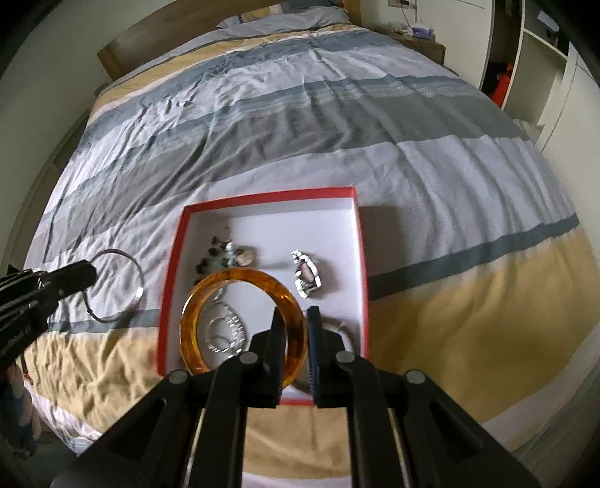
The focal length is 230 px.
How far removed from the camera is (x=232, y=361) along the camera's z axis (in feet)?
0.25

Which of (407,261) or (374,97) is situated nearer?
(407,261)

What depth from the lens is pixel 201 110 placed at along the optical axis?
0.46m

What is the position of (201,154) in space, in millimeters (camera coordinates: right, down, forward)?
(-170, -175, 359)

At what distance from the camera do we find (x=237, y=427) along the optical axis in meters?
0.05

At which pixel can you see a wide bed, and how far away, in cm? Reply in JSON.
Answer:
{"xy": [300, 124], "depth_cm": 33.9}

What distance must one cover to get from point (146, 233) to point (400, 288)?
35.4cm

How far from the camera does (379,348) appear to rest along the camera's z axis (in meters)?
0.19

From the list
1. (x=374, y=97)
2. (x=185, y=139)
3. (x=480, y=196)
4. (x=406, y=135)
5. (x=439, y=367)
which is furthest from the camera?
(x=185, y=139)

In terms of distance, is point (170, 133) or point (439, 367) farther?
point (170, 133)

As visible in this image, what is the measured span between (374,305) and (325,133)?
257 mm

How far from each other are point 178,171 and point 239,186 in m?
0.15

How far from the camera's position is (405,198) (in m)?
0.24

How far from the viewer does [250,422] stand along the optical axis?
179 millimetres

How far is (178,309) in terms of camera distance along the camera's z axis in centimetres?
23.4

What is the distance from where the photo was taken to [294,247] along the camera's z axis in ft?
0.82

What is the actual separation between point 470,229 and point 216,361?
0.32m

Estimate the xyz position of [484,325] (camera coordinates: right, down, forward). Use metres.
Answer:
(0.195, 0.076, 0.170)
